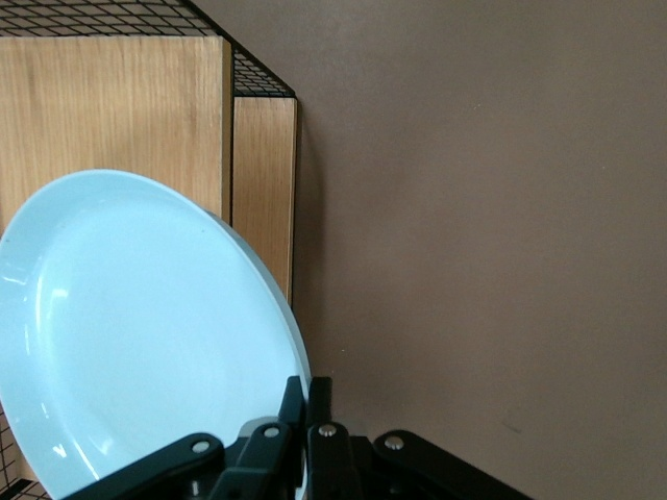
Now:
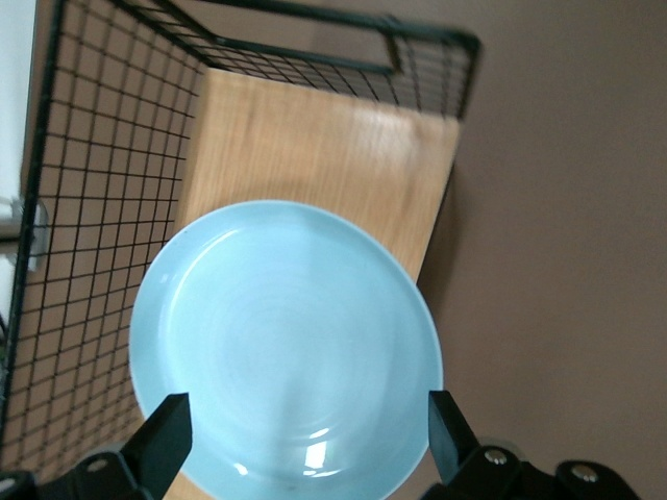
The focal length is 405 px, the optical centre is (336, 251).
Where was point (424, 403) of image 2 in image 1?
moved
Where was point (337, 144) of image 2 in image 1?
[116, 86]
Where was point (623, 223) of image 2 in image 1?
[466, 124]
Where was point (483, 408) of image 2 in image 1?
[384, 333]
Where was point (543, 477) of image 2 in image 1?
on the gripper
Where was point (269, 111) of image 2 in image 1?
[46, 69]
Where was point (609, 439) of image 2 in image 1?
[500, 332]
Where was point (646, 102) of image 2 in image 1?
[458, 5]
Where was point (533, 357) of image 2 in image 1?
[416, 273]
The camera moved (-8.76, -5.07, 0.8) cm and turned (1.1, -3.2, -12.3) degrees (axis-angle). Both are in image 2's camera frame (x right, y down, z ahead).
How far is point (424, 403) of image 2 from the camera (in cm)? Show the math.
In image 1: it moved, so can't triangulate
Estimated depth: about 20.5 cm
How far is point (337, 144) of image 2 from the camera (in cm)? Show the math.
In image 1: (116, 86)
Lens distortion: small
Without the rotation = (116, 86) rotated by (-1.1, 3.2, 12.3) degrees = (184, 60)
Parallax in x = 184 - 337 = -153 px
Pixels from centre = 184 - 336 = -152 px
Depth = (focal length * move right - pixels from centre * move ahead) / parallax = (405 * (-8.76) - (-152) * 0.8) / (-153) = (-3547.8 - (-121.6)) / (-153) = -3426.2 / (-153) = 22.4 cm
